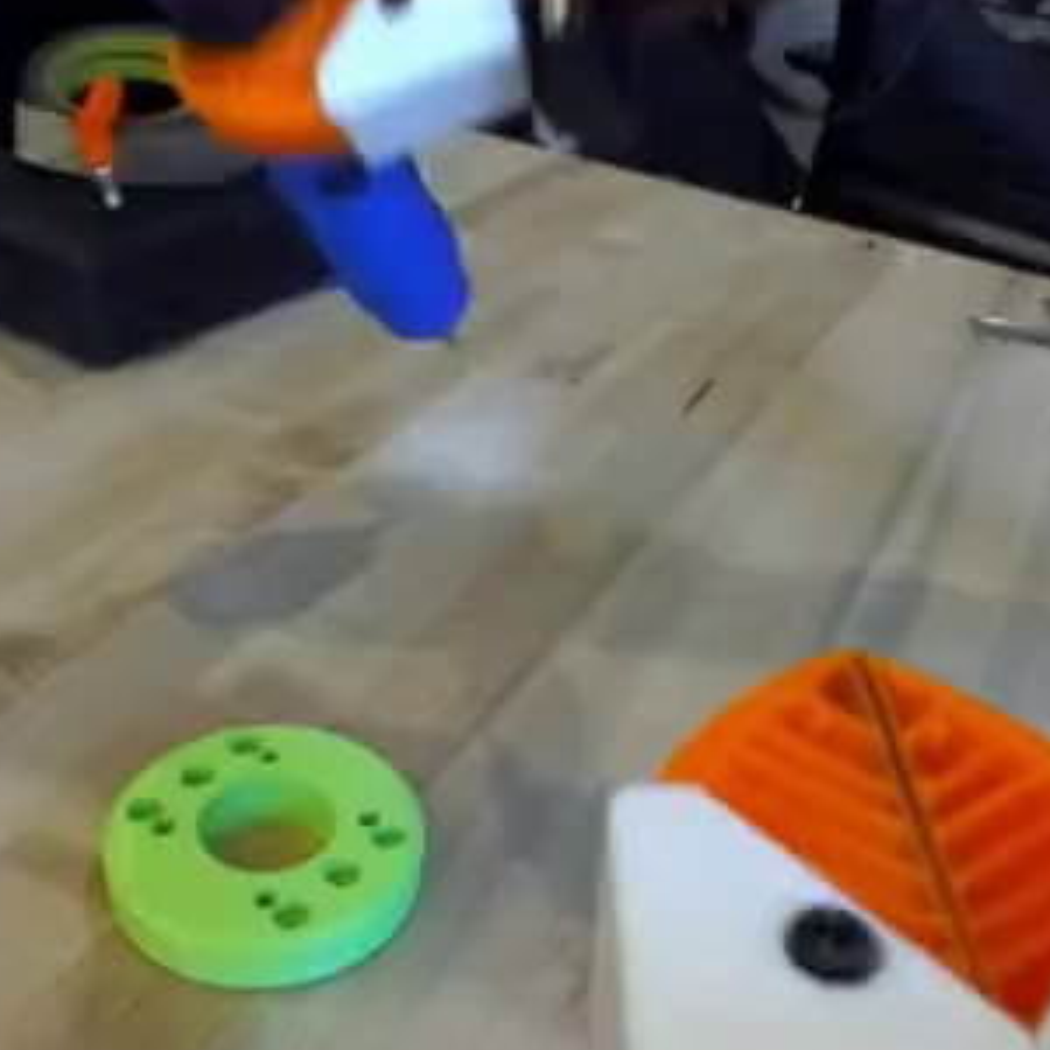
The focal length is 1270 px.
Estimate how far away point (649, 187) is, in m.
0.957
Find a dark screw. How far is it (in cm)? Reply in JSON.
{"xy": [834, 943], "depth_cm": 11.4}
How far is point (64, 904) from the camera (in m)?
0.355
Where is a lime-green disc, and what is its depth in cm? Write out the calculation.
Pixel: (267, 831)
Edges: (103, 857), (421, 857)
Apparent span = 421 − 103 = 318 px
Physical span ≈ 8.6 cm
Depth = focal length × physical span ÷ apparent span = 1270 × 8.6 ÷ 318 = 34.3 cm
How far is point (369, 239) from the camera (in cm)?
36.6
